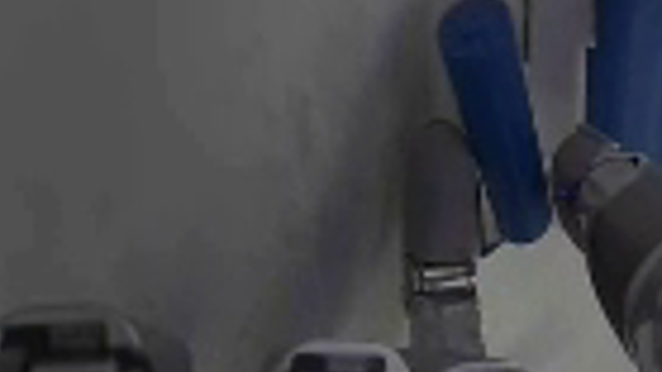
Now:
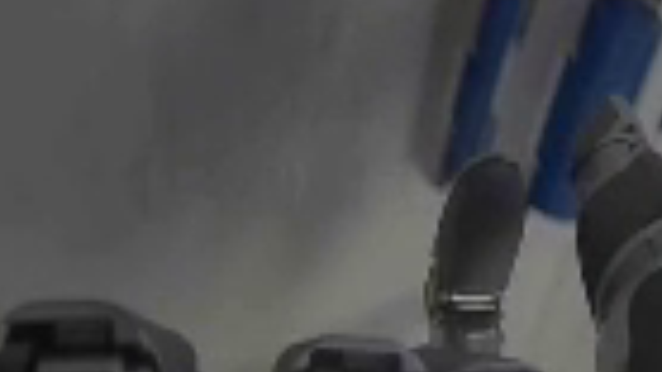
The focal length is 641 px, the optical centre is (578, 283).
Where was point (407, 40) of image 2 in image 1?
[397, 103]
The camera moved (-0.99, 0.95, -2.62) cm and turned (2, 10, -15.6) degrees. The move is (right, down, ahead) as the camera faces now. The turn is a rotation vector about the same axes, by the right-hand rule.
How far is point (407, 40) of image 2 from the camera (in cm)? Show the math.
In image 1: (397, 103)
Lens distortion: too large to triangulate
Depth by eye ≈ 15.5 cm
